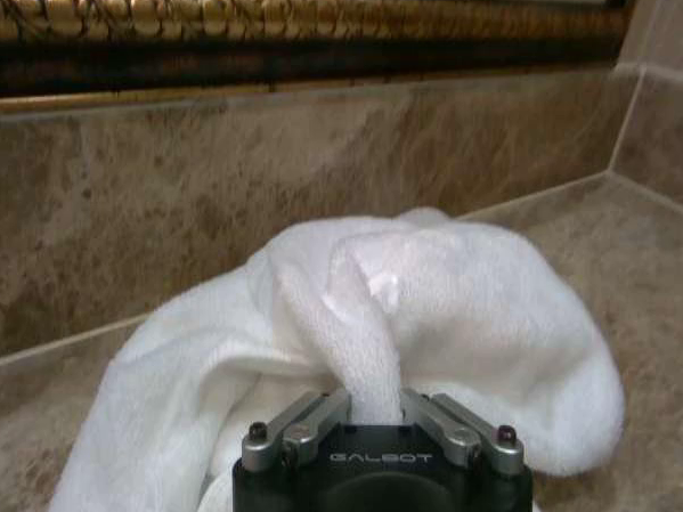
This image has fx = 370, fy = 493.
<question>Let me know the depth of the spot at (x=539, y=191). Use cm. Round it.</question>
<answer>It's roughly 50 cm from the lens.</answer>
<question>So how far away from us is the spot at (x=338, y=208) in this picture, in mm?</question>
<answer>It's about 349 mm away.</answer>
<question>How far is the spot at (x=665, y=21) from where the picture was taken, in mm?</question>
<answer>Maybe 507 mm.</answer>
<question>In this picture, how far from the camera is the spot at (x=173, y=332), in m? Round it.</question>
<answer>0.20 m from the camera.</answer>
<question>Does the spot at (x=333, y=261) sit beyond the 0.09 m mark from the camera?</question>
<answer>Yep</answer>
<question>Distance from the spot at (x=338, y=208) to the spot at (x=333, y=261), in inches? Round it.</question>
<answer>Somewhere around 6 in.</answer>
